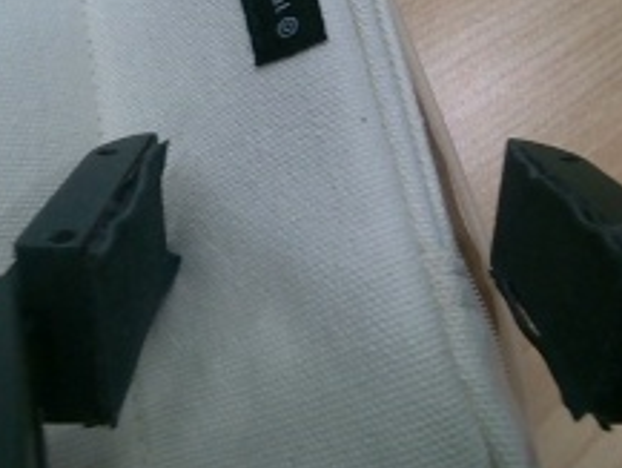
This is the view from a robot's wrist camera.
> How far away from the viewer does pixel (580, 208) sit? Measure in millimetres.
It's 82 millimetres away.
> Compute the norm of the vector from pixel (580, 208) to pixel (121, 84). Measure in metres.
That's roughly 0.09 metres.
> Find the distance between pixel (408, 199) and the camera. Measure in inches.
Somewhere near 4 inches.
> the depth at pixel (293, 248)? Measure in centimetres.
It's about 10 centimetres away.
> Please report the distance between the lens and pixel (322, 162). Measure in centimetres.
Roughly 11 centimetres from the viewpoint.
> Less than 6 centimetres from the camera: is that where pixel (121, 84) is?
no
